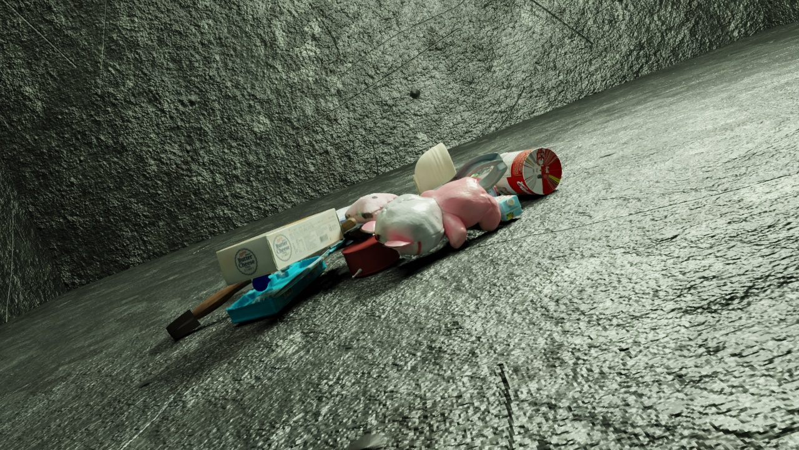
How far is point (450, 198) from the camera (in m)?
1.269
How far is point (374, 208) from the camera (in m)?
1.030
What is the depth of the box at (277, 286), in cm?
101.5
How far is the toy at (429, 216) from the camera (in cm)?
92.8
